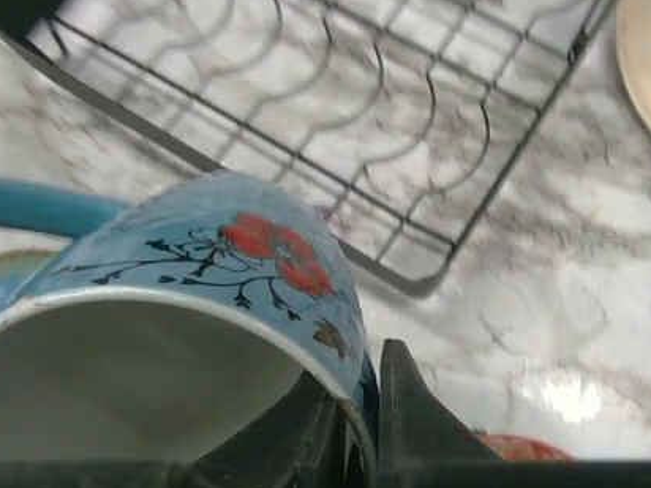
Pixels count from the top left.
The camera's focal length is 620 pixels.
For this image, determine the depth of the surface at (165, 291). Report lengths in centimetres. 10.2cm
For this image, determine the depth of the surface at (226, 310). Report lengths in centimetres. 10.3cm
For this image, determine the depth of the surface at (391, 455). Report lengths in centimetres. 8.0cm
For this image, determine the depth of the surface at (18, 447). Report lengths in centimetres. 13.4cm
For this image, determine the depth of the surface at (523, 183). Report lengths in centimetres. 35.2cm
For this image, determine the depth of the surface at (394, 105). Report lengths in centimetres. 37.6cm
